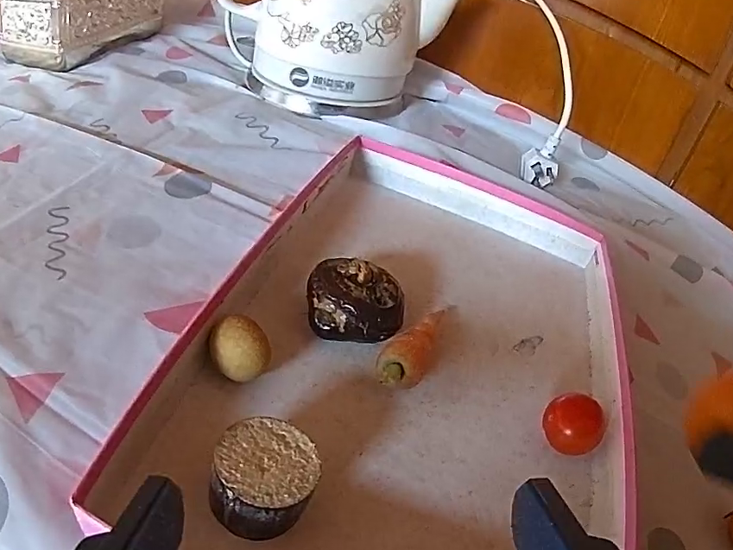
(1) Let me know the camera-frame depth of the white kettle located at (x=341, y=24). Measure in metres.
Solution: 0.371m.
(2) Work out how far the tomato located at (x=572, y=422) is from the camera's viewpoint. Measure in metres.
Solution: 0.214m.
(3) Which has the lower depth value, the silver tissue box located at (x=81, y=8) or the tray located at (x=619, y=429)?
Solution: The tray.
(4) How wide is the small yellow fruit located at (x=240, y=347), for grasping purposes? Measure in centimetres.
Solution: 2.4cm.
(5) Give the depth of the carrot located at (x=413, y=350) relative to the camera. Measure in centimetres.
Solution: 22.4cm.
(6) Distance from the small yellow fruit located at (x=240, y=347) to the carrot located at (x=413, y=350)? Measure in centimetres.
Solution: 7.3cm.
